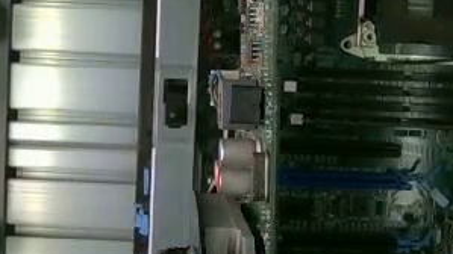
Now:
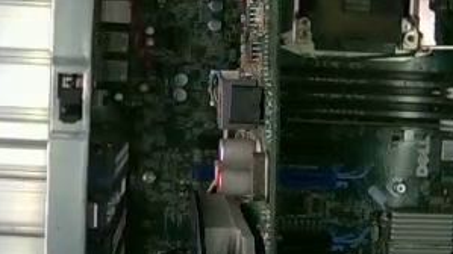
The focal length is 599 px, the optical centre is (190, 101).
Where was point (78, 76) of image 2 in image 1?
[182, 81]
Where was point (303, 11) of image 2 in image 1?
[368, 14]
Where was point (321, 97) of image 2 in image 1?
[385, 100]
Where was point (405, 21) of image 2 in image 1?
out of view
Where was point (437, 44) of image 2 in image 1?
out of view
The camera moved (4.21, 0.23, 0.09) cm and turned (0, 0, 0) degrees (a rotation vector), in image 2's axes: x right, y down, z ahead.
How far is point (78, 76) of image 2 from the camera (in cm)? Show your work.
Match in image 1: (182, 81)
Lens distortion: small
Without the rotation = (182, 81) rotated by (0, 0, 0) degrees = (182, 81)
Parallax in x = 182 − 78 = 104 px
Pixels from centre = 182 − 190 = -8 px
Depth = (focal length × move right − pixels from centre × move ahead) / parallax = (599 × 4.21 − (-8) × 0.09) / 104 = (2521.79 − (-0.72)) / 104 = 2522.51 / 104 = 24.3 cm
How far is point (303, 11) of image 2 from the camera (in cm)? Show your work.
Match in image 1: (368, 14)
Lens distortion: small
Without the rotation = (368, 14) rotated by (0, 0, 0) degrees = (368, 14)
Parallax in x = 368 − 303 = 65 px
Pixels from centre = 368 − 190 = 178 px
Depth = (focal length × move right − pixels from centre × move ahead) / parallax = (599 × 4.21 − 178 × 0.09) / 65 = (2521.79 − 16.02) / 65 = 2505.77 / 65 = 38.6 cm
